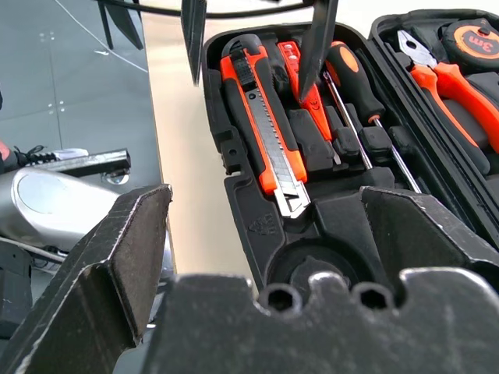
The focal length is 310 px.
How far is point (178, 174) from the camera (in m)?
0.217
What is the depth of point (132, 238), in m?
0.067
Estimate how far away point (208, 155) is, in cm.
22.6
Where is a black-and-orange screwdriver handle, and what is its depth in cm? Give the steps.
Location: (344, 66)
Edges: (340, 89), (366, 74)
Apparent span = sqrt((366 - 340)^2 + (89 - 74)^2) = 30 px
Physical span: about 2.2 cm
Depth = focal length * physical span / apparent span = 310 * 2.2 / 30 = 22.7 cm
